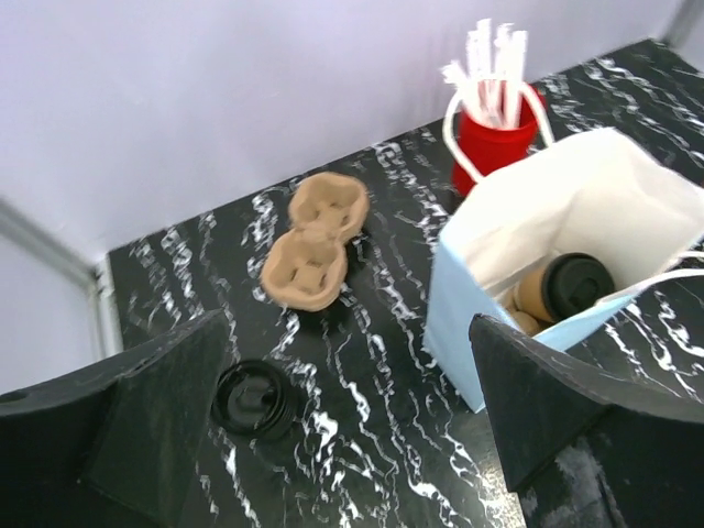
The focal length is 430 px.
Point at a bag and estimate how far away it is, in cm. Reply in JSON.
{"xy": [592, 195], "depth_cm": 44.5}
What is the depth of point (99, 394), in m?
0.077
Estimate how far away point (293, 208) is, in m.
0.631
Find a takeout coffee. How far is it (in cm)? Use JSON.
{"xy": [570, 283], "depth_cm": 46.9}
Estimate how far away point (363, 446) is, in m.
0.530
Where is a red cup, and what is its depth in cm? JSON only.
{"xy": [492, 149], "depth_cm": 58.4}
